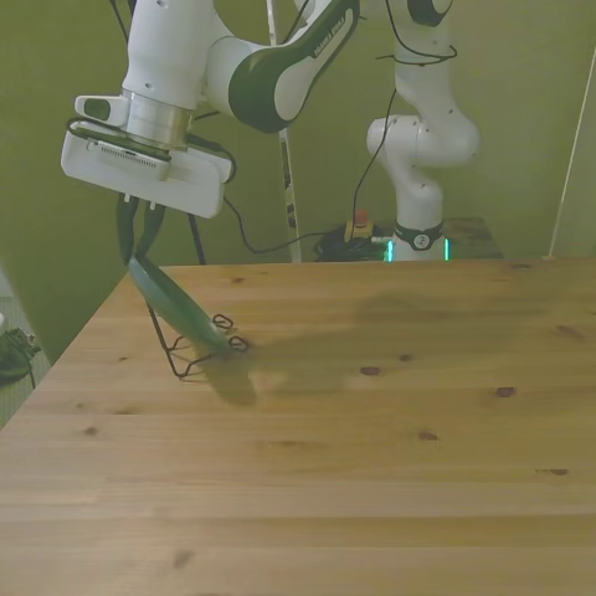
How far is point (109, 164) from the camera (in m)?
0.606
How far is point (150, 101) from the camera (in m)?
0.556
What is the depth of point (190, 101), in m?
0.584
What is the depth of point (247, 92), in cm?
56.8
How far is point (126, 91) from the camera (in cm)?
56.0
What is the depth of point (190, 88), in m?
0.579
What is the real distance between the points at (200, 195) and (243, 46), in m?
0.188
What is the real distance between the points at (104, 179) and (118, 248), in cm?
9.3
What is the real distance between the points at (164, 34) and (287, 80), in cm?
14.1
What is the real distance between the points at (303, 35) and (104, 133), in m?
0.273
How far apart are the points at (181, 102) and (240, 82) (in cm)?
7.4
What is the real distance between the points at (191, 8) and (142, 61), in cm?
8.1
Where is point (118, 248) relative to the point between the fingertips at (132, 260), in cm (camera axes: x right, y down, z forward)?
-1.1, -1.4, -1.7
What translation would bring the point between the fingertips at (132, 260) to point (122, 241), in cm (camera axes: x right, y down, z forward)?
-0.4, -2.3, -2.1
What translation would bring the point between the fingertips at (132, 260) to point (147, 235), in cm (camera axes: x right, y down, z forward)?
3.0, -3.1, -2.3
